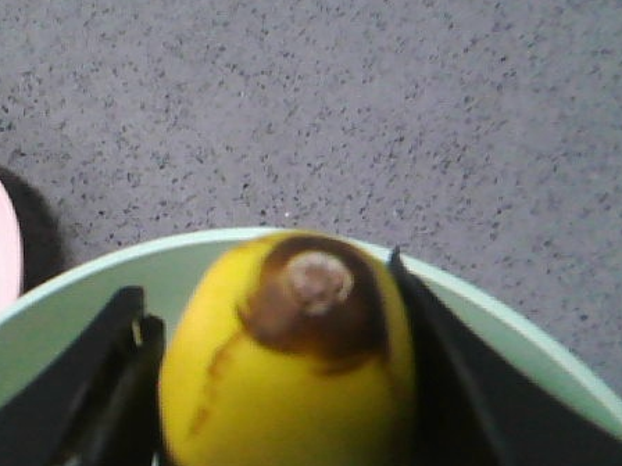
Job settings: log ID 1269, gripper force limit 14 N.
Operator: In this picture, how far from the camera is the point located at (x=282, y=427) in inches? Leave out the unit.
Robot: 3
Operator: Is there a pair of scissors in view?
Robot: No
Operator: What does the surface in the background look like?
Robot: A grey speckled surface
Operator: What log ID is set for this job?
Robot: The log ID for this job is 1269.
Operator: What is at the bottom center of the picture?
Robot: A yellow, rounded object with a brown tip
